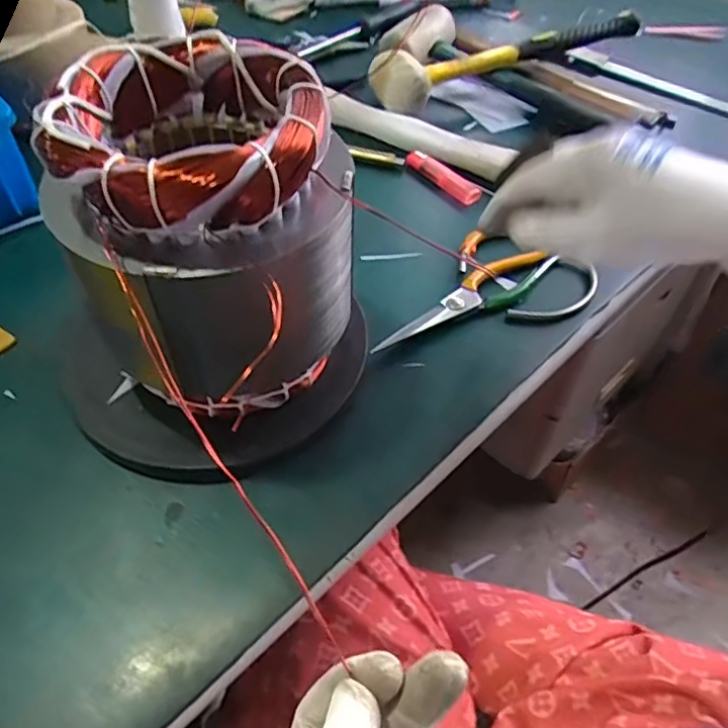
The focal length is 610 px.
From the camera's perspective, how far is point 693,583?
1.10 metres

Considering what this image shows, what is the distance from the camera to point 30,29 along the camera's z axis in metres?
0.53

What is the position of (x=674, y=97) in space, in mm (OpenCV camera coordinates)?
(335, -287, 665)

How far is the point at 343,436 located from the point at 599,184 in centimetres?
20.1

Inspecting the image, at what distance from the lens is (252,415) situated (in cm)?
35.3

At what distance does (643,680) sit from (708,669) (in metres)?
0.05

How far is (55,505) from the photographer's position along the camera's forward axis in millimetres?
338

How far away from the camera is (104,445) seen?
1.165 feet

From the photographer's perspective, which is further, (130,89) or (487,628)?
(487,628)

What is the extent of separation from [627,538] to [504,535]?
23.6cm

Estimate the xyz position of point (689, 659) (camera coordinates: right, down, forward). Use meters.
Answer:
(0.227, 0.207, 0.422)

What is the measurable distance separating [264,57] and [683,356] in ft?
3.65

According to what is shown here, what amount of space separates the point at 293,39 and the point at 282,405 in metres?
0.53

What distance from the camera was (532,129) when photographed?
2.019ft

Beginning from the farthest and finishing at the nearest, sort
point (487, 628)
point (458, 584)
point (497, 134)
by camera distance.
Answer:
point (497, 134) → point (458, 584) → point (487, 628)

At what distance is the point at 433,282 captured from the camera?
0.49m

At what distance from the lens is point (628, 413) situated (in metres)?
1.27

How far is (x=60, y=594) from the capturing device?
1.020 feet

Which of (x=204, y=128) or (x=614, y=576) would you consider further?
(x=614, y=576)

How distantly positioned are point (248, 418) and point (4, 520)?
14.3 centimetres

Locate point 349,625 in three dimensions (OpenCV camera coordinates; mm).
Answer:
(-11, 188, 435)

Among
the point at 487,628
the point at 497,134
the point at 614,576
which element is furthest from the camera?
the point at 614,576
